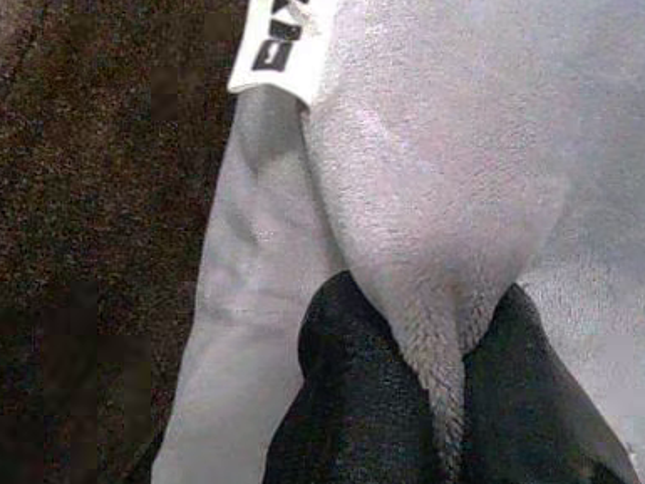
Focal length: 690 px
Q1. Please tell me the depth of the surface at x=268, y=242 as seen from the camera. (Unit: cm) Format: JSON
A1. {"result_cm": 9.2}

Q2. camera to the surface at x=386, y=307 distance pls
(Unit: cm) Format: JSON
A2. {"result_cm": 7.1}

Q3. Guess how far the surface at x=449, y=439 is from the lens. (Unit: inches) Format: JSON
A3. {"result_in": 2.6}

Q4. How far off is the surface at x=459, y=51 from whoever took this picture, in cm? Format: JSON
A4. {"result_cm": 8.5}

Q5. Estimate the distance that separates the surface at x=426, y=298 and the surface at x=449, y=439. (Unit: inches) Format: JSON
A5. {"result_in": 0.6}

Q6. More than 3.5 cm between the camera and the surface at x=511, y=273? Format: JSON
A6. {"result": true}

